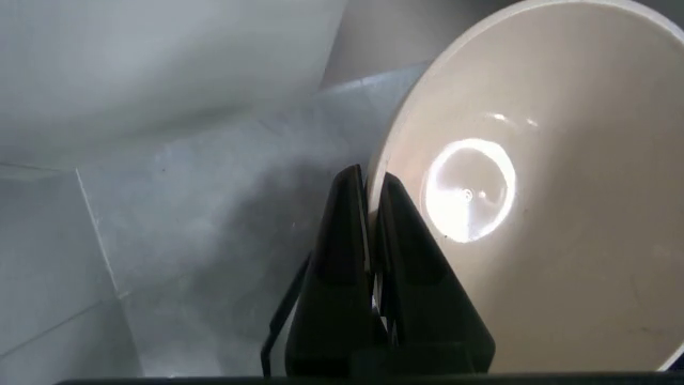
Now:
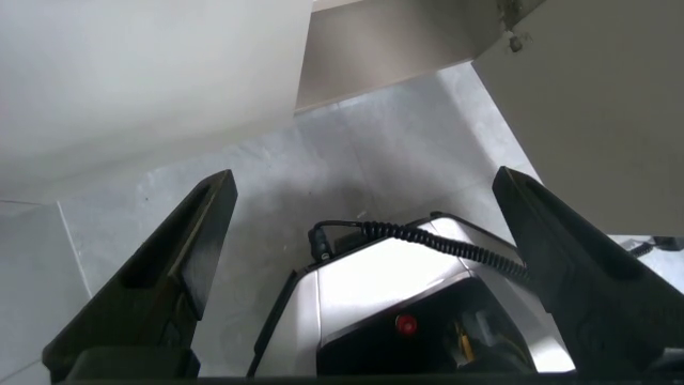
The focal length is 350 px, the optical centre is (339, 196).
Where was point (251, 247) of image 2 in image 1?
[267, 223]
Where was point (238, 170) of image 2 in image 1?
[257, 145]
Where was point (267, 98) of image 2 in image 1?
[294, 71]
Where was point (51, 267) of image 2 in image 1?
[71, 235]
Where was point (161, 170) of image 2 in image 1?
[179, 142]
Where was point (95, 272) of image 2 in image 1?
[114, 242]
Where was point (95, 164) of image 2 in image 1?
[116, 133]
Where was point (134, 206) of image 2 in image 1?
[151, 178]
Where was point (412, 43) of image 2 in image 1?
[443, 17]
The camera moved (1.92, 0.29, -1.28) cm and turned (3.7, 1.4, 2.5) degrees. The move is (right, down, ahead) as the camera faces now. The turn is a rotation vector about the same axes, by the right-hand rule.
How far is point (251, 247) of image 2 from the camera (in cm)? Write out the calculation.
Match in image 1: (267, 223)
Lens distortion: small
With the camera's turn undone = (267, 223) rotated by (-3.7, -1.4, -2.5) degrees = (259, 249)
Shift in x = 259 - 251 = 8 px, too small to triangulate
Estimated depth: about 66.7 cm
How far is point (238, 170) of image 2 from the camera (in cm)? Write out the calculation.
Match in image 1: (257, 145)
Lens distortion: small
With the camera's turn undone = (257, 145) rotated by (-3.7, -1.4, -2.5) degrees = (247, 171)
Shift in x = 247 - 238 = 9 px, too small to triangulate
Estimated depth: about 67.4 cm
